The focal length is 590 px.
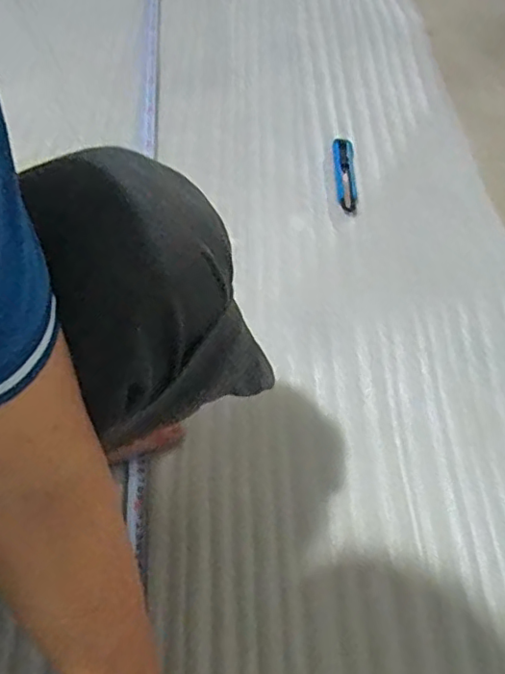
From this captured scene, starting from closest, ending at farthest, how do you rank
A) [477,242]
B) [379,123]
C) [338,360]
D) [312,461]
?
1. [312,461]
2. [338,360]
3. [477,242]
4. [379,123]

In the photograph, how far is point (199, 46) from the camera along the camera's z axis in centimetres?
126.8

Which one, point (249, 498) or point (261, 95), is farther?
point (261, 95)

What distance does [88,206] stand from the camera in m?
0.293

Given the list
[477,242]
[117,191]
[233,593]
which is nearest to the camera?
[117,191]

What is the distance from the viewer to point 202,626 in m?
0.499

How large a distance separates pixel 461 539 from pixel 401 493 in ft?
0.225

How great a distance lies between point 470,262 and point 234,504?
43.0 centimetres

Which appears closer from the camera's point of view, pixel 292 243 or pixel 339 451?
pixel 339 451

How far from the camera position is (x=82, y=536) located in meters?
0.309

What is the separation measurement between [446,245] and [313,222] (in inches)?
7.12

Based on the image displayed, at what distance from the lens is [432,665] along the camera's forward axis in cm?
46.8

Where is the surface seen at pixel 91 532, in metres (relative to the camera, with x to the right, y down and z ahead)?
(-0.086, 0.105, 0.314)

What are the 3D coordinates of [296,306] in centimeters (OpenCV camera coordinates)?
(5.2, -3.5, 70.2)

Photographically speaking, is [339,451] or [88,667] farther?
[339,451]

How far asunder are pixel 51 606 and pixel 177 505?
26.1 centimetres

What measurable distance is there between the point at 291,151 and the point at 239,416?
517mm

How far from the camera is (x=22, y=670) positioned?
0.481m

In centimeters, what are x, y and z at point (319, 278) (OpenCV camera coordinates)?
(8.4, -7.2, 74.6)

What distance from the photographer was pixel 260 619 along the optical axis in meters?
0.499

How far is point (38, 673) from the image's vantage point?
480 millimetres

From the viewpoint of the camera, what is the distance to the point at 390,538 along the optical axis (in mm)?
535

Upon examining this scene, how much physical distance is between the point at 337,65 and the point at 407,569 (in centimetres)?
94.8
